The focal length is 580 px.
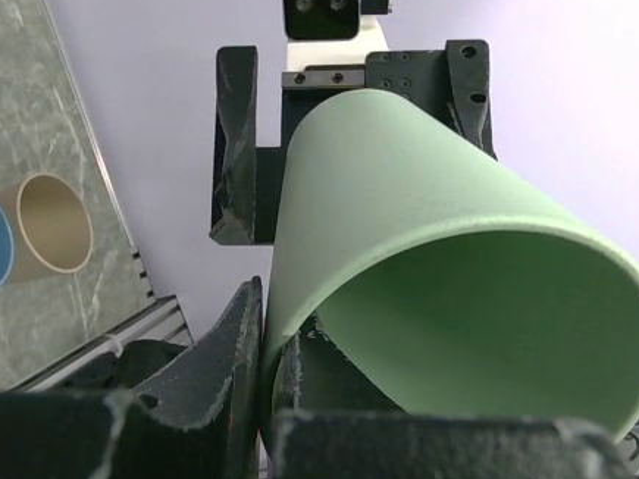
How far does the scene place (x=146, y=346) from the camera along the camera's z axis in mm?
557

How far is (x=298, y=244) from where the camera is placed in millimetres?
129

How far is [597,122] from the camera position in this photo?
28.73 inches

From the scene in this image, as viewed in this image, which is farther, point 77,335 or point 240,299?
point 77,335

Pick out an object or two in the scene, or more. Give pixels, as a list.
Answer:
- cup (453,240)

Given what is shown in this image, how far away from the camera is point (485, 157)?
5.46 inches

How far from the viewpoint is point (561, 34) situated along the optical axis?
0.71 meters

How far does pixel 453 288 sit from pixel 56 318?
21.72 inches

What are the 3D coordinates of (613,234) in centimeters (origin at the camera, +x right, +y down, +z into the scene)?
(38.4, -0.7, 75.8)

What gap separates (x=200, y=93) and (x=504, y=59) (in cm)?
40.8

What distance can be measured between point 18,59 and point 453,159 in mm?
699

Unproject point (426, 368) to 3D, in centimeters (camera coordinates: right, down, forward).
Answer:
(3.2, 3.8, 17.2)

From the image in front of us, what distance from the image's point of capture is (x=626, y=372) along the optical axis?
0.13 metres

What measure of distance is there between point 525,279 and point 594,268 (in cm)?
2.9

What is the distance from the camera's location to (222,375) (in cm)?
8.7

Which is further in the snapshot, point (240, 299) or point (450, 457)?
point (240, 299)

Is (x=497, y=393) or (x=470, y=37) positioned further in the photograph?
(x=470, y=37)

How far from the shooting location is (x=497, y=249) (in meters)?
0.17
